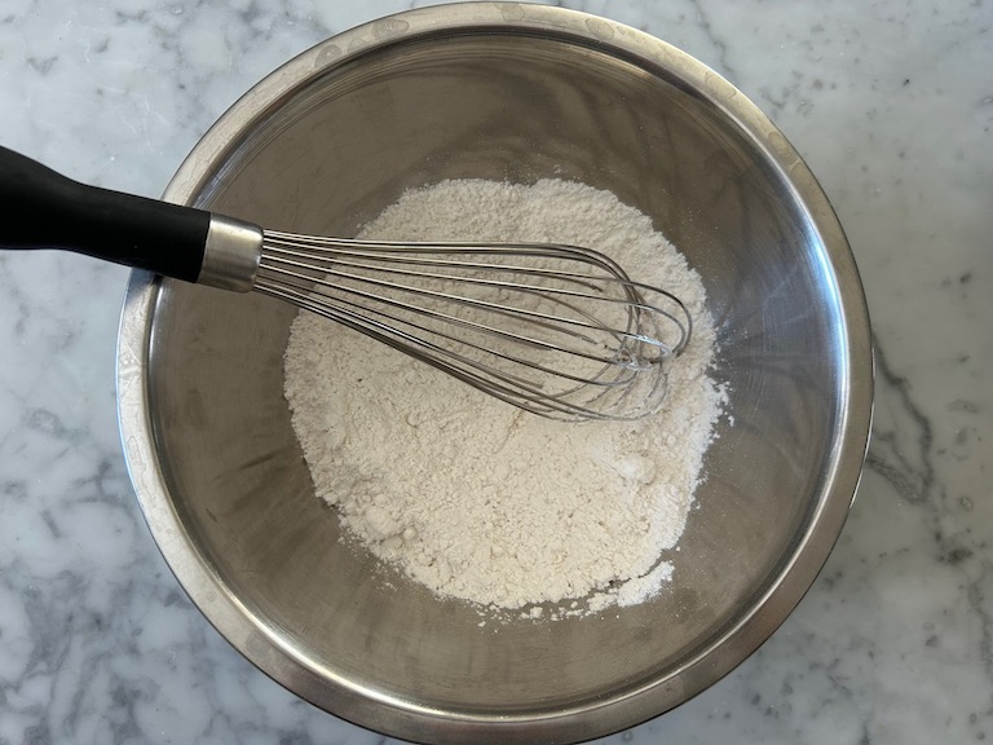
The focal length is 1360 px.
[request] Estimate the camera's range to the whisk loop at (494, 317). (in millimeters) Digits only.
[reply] 523
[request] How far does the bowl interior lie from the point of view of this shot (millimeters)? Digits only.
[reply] 509
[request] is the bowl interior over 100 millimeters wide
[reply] yes
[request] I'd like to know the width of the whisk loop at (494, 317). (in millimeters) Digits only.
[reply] 54
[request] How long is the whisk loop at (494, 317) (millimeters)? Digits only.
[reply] 160
